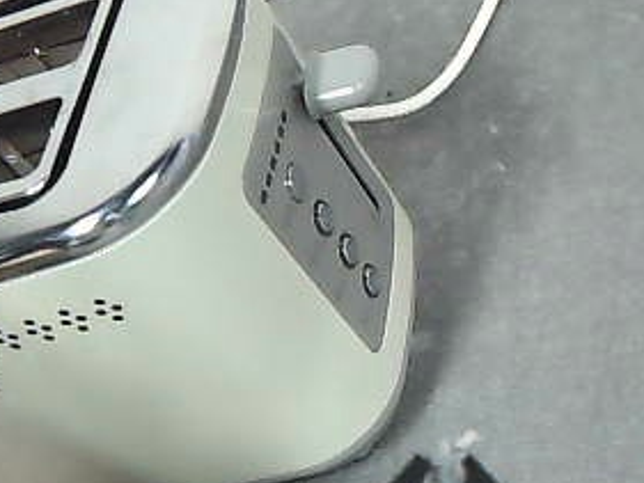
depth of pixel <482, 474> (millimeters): 123
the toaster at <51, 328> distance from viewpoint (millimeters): 350
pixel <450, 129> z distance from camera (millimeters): 546
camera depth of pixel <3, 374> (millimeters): 373
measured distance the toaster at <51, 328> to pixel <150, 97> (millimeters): 82
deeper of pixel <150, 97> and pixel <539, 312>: pixel <539, 312>
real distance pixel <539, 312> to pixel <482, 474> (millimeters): 333
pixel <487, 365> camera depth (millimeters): 443
